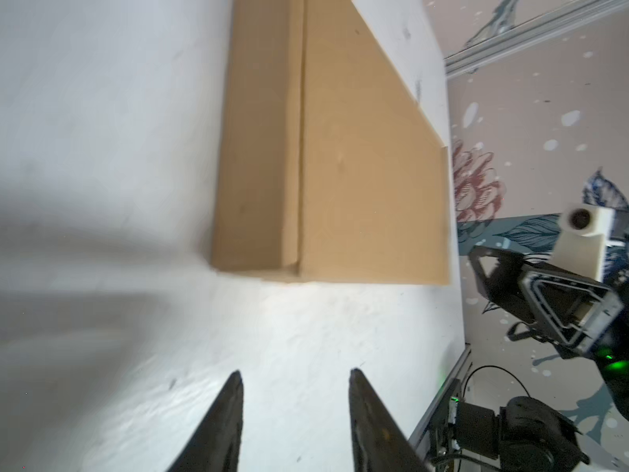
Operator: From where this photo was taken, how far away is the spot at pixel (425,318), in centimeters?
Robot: 44.5 centimeters
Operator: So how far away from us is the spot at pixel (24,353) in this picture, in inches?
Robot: 3.1 inches
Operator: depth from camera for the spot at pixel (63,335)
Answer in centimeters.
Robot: 8.7 centimeters
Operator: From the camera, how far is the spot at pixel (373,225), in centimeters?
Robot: 15.7 centimeters
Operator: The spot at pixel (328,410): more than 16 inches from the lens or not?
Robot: no
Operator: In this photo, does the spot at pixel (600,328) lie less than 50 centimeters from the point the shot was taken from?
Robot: yes
